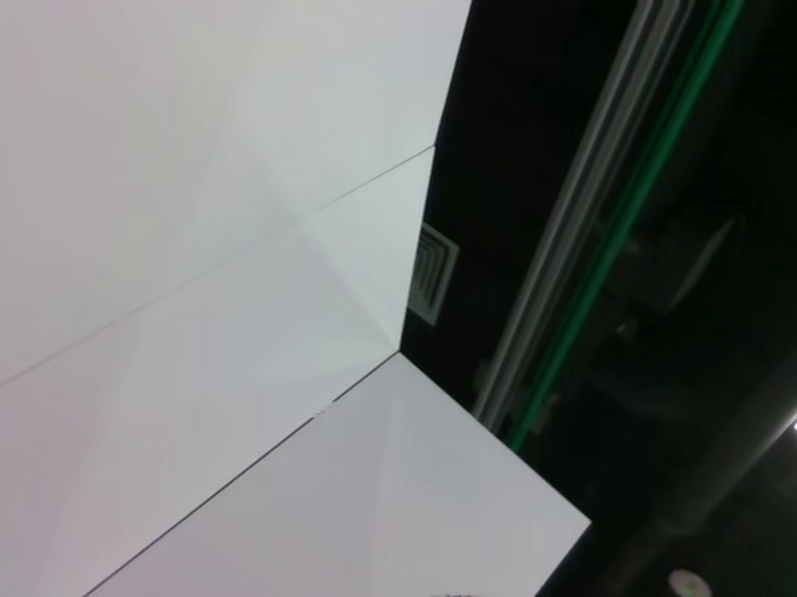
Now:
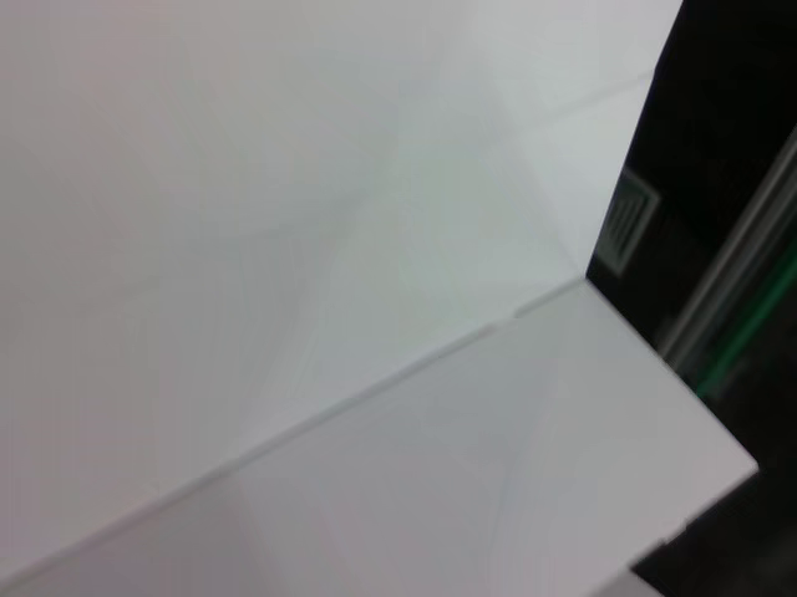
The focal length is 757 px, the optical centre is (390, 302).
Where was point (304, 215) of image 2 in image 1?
[68, 343]
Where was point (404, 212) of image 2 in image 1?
[193, 318]
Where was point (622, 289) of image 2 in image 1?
[437, 339]
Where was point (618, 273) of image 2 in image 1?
[432, 323]
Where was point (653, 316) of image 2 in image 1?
[469, 362]
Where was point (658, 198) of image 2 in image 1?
[457, 248]
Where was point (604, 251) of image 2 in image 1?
[416, 304]
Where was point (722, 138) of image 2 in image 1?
[506, 190]
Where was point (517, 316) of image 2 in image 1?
[337, 401]
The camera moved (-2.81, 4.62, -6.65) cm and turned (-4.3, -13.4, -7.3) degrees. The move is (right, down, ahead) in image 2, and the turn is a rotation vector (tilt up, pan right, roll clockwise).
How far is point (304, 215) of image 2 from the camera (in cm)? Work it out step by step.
In image 1: (68, 343)
Lens distortion: small
With the camera's turn undone = (68, 343) rotated by (4.3, 13.4, 7.3) degrees = (262, 258)
Disparity in y = 258 - 215 = 43 px
Pixels from centre = 258 - 302 = -44 px
Depth = (focal length × move down - pixels from centre × move ahead) / disparity = (757 × 4.62 - (-44) × (-6.65)) / 43 = (3497.34 - 292.6) / 43 = 3204.74 / 43 = 74.5 cm
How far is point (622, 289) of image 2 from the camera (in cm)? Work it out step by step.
In image 1: (437, 339)
Lens distortion: small
With the camera's turn undone = (437, 339) rotated by (4.3, 13.4, 7.3) degrees = (618, 300)
Disparity in y = 300 - 289 = 11 px
Pixels from centre = 300 - 302 = -2 px
Depth = (focal length × move down - pixels from centre × move ahead) / disparity = (757 × 4.62 - (-2) × (-6.65)) / 11 = (3497.34 - 13.3) / 11 = 3484.04 / 11 = 316.7 cm
